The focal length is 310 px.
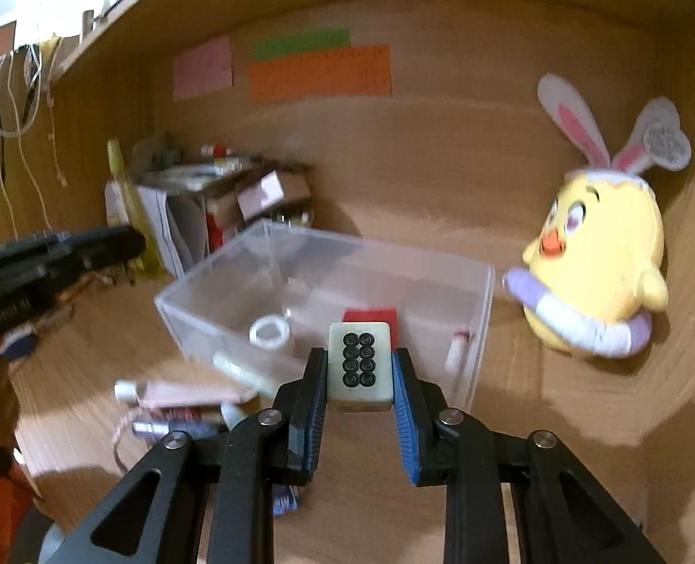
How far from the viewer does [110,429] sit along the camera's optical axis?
20.4 centimetres

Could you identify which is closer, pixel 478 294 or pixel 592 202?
pixel 592 202

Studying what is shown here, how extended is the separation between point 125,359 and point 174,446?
0.307m

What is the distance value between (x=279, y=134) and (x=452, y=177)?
0.244m

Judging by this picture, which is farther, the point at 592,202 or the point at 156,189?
the point at 156,189

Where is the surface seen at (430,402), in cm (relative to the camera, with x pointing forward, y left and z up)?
(8.6, -2.5, -3.6)

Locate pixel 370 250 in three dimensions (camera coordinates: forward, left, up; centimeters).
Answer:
(30.3, -2.2, 3.1)

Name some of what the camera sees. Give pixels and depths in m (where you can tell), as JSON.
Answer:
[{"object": "clear plastic bin", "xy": [321, 270]}, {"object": "mahjong tile", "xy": [360, 363], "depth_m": 0.115}]

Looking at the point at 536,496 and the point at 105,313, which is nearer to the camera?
the point at 536,496

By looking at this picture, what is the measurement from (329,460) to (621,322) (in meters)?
0.253

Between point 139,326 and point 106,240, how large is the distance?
0.821 feet

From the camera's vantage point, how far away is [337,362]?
116 mm

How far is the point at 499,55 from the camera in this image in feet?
0.773

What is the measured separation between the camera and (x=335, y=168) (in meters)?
0.397

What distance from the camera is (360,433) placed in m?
0.215

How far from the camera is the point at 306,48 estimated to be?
0.311 metres

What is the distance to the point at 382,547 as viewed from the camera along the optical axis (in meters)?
0.141

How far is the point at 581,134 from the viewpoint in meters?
0.218
